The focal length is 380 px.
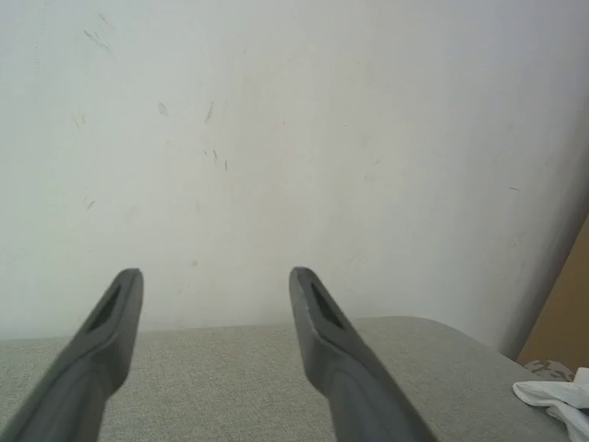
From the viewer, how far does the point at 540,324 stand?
1.009 m

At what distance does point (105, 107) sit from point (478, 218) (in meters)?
0.750

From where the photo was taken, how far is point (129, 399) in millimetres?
295

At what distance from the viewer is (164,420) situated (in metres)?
0.283

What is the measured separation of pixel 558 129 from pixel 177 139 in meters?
0.822

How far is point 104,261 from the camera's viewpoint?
0.487 m

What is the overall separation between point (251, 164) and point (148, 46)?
0.686 feet

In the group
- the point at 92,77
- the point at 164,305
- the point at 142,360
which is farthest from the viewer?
the point at 164,305

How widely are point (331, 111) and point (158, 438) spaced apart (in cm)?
49.6

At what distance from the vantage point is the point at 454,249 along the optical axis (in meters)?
0.846

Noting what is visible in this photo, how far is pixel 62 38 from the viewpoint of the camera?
1.282 ft

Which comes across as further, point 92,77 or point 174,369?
point 92,77

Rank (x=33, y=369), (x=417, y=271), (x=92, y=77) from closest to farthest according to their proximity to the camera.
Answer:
(x=33, y=369) → (x=92, y=77) → (x=417, y=271)

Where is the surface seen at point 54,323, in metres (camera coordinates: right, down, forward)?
(-0.333, 0.144, 0.476)

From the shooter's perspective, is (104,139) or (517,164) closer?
(104,139)

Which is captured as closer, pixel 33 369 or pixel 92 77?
pixel 33 369

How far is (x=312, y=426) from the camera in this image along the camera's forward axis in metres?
0.322

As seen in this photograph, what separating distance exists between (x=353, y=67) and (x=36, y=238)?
0.515 meters

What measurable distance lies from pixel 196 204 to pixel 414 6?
459mm

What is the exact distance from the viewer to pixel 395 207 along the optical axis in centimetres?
72.7

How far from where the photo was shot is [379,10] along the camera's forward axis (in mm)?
591

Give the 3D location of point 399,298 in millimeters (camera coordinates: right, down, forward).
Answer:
(210, 158, 813)

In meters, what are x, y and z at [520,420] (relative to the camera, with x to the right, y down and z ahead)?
(0.231, 0.206, 0.420)
